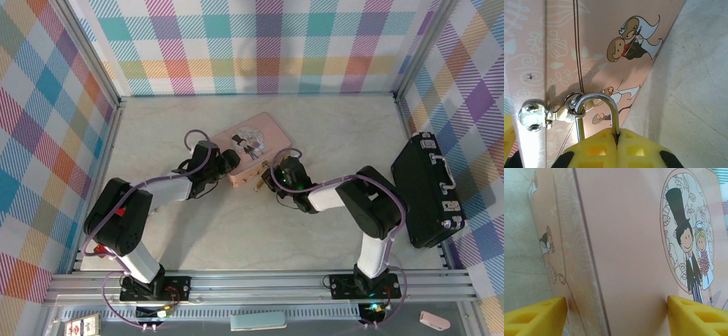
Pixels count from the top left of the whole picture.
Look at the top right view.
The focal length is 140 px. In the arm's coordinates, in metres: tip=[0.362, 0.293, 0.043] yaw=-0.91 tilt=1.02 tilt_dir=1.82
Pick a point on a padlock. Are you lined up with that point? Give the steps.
Padlock: pixel (598, 94)
Going straight down, the gripper lands at: (647, 125)
Error right in the picture ~ 0.005 m, ignoring height (the point only appears left of the landing spot because of the viewpoint)
Error up in the picture ~ 0.032 m
Picture right, in the arm's axes = (cos(yaw), sin(yaw)) = (cos(-0.91), sin(-0.91)) = (0.614, -0.790)
Picture up, in the arm's axes = (-sin(yaw), cos(yaw)) = (0.790, 0.614)
Move = error right * picture right + error up * picture up = 0.005 * (0.614, -0.790) + 0.032 * (0.790, 0.614) = (0.028, 0.016) m
Target = tip + move = (0.362, 0.293) + (0.028, 0.016) = (0.390, 0.309) m
Length of the move = sqrt(0.028**2 + 0.016**2) = 0.032 m
Lined up (within 0.02 m)? 0.032 >= 0.02, so no
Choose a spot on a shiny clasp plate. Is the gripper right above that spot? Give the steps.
Shiny clasp plate: pixel (533, 117)
Going straight down, the gripper lands at: (647, 125)
Error right in the picture ~ -0.005 m
Error up in the picture ~ 0.021 m
Picture right, in the arm's axes = (cos(yaw), sin(yaw)) = (cos(-0.91), sin(-0.91)) = (0.614, -0.790)
Picture up, in the arm's axes = (-sin(yaw), cos(yaw)) = (0.790, 0.614)
Move = error right * picture right + error up * picture up = -0.005 * (0.614, -0.790) + 0.021 * (0.790, 0.614) = (0.014, 0.017) m
Target = tip + move = (0.362, 0.293) + (0.014, 0.017) = (0.376, 0.310) m
Length of the move = sqrt(0.014**2 + 0.017**2) = 0.022 m
Lined up (within 0.02 m)? 0.022 >= 0.02, so no
